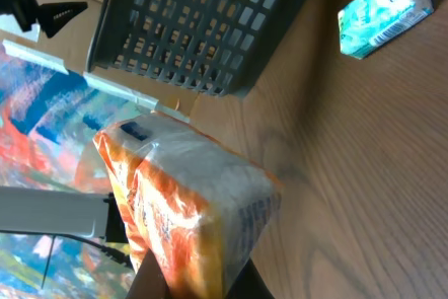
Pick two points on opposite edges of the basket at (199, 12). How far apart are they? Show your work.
Physical span: about 29.8 cm
Edge pixels: (98, 26), (289, 26)
Span in pixels = 289 - 98 = 191 px
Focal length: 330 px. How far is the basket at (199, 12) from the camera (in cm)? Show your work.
Distance = focal length * physical span / span in pixels = 330 * 29.8 / 191 = 51.5 cm
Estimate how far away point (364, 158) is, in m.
0.278
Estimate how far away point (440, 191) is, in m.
0.207
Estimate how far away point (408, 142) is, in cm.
24.2
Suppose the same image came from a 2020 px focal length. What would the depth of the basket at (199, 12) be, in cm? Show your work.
Distance = focal length * physical span / span in pixels = 2020 * 29.8 / 191 = 315.2 cm
